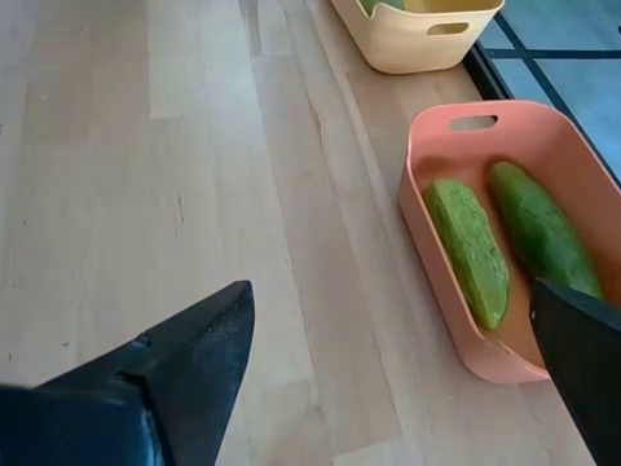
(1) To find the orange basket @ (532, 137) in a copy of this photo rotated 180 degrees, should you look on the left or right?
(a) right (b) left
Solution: (b) left
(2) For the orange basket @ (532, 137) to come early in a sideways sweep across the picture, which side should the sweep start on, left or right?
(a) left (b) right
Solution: (b) right
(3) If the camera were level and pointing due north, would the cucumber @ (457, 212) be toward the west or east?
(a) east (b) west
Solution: (a) east
